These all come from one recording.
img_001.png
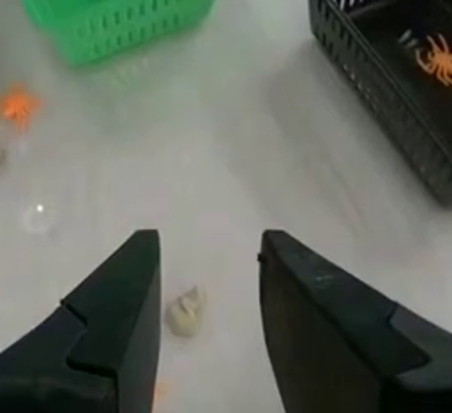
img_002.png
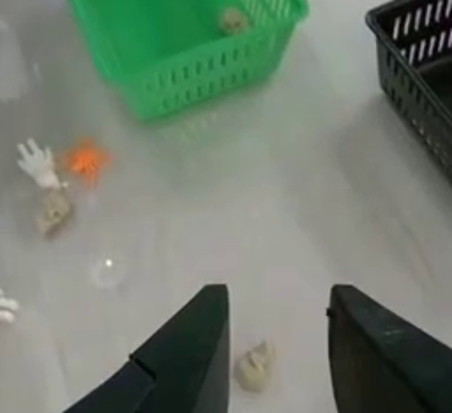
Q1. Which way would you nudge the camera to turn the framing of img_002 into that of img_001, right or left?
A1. right

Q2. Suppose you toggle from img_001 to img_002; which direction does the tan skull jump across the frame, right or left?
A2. right

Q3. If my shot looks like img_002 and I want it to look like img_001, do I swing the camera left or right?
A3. right

